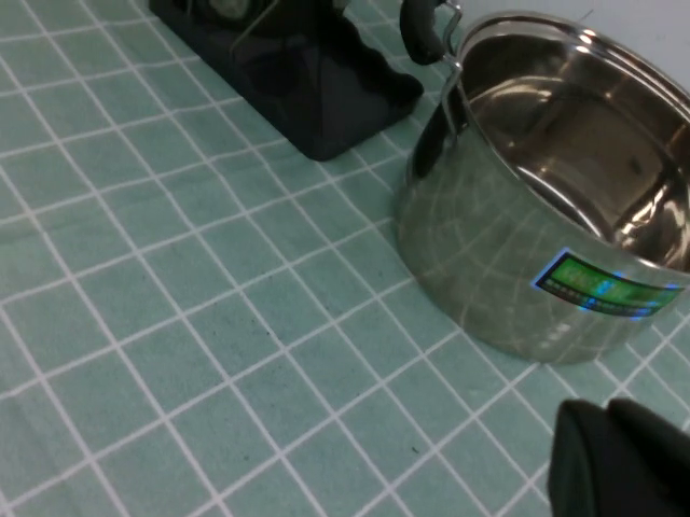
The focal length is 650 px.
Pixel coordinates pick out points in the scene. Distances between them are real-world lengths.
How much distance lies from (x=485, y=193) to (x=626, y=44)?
369 millimetres

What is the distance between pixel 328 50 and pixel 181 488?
1.300 ft

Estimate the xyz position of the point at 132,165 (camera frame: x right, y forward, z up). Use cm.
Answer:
(-13.5, 42.0, 6.9)

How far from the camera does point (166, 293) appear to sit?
0.38 m

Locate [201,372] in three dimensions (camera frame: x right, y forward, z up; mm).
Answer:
(-77, 354, -54)

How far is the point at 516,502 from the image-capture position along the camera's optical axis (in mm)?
374

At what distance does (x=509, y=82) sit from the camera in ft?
1.60

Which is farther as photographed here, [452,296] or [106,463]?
[452,296]

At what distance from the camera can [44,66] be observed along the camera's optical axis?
0.44 meters

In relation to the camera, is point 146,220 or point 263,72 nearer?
point 146,220

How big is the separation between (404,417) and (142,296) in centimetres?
16.5

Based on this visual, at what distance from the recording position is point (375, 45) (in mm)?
615

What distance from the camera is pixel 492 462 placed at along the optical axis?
0.38m

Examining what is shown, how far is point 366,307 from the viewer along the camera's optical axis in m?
0.42

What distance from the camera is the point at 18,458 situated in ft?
0.98

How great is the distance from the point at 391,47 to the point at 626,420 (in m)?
0.57

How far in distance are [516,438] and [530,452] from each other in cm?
1.1

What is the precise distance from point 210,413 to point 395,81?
34.5cm

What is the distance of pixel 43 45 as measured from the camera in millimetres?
452

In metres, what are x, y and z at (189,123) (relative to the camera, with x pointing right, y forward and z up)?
(-0.107, 0.459, 0.105)
